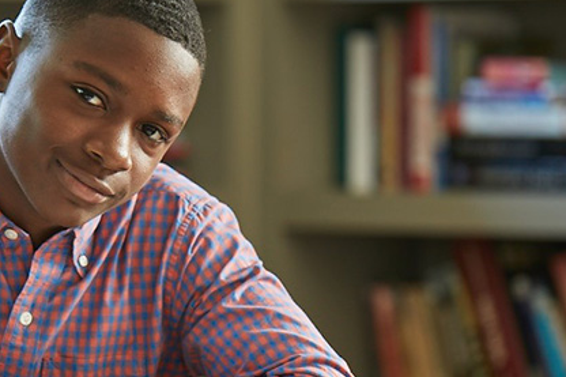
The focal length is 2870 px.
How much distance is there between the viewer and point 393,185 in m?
5.18

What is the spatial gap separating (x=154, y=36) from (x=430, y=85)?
2.44 m

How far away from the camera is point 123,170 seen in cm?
268

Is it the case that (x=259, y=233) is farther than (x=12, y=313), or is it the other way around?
(x=259, y=233)

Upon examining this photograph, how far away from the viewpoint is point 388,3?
5.33m

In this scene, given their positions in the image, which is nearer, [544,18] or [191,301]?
[191,301]

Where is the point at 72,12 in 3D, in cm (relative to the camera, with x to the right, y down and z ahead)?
(-20, -17, 272)

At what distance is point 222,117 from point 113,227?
2207 millimetres

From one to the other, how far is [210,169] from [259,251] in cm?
17

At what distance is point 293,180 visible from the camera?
520 cm

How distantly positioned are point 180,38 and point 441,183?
7.95 ft

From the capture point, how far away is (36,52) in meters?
2.77

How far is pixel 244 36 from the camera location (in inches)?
201

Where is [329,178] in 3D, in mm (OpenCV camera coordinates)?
(86, -17, 5275)

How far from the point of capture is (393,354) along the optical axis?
5214 millimetres

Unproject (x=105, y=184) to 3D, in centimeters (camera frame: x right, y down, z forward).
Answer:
(-17, 0, 268)

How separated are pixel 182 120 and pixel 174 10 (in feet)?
0.36

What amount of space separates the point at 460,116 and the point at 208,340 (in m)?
2.30

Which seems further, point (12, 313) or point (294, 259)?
point (294, 259)

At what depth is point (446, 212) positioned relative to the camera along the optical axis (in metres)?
4.95

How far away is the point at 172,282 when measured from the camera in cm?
288
